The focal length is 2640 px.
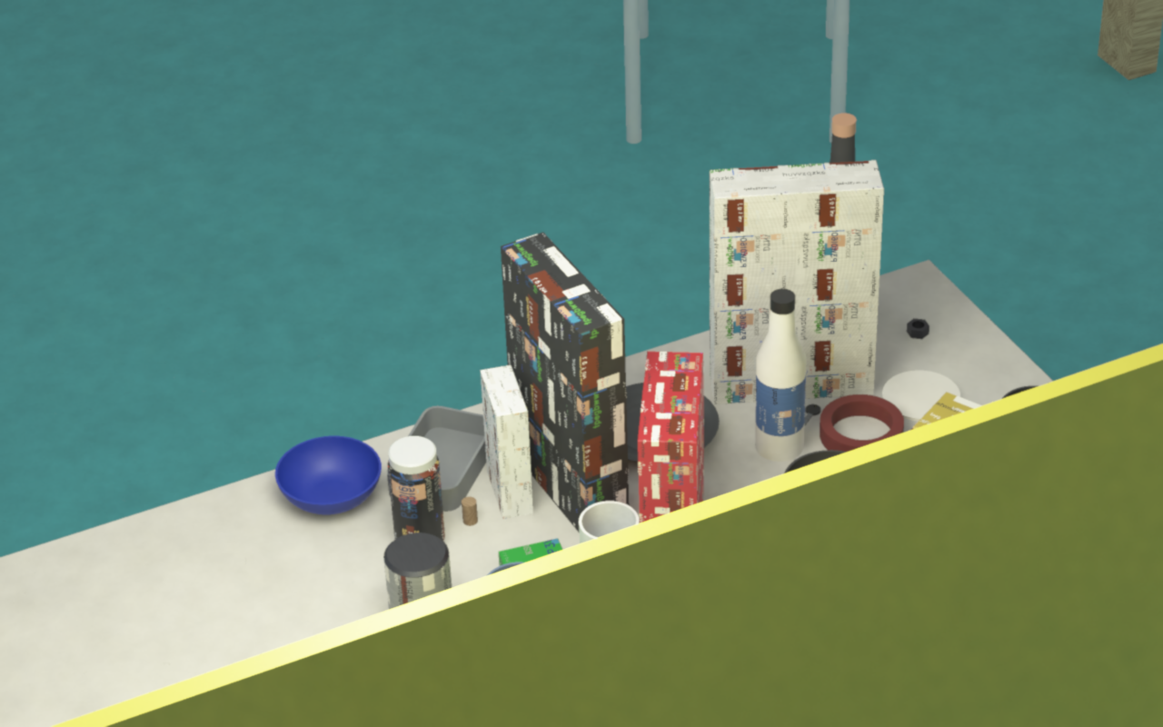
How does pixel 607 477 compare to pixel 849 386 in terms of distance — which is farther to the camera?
pixel 849 386

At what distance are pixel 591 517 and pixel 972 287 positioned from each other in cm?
166.4

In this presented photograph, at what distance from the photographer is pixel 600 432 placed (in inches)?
119.67

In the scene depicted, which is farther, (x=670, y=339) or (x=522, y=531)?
(x=670, y=339)

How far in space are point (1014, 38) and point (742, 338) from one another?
2.129m

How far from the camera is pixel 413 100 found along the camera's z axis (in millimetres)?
5089

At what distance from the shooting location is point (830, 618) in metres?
2.453

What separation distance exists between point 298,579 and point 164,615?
6.37 inches

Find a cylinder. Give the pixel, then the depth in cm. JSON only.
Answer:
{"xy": [469, 511], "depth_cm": 315.1}

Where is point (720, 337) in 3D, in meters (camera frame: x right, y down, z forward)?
(0.172, -0.032, 3.268)

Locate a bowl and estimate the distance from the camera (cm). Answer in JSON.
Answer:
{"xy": [328, 473], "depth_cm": 324.1}

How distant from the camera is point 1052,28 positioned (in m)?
5.229

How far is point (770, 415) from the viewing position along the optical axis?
10.507ft

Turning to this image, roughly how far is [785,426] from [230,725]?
1178 mm

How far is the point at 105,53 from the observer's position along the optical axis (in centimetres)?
526.2

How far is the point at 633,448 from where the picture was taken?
10.705 feet

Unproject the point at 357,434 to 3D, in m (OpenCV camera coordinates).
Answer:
(-0.365, 0.116, 4.291)

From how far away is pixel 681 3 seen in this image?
5.350 meters

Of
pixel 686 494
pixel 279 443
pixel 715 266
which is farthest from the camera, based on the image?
pixel 279 443
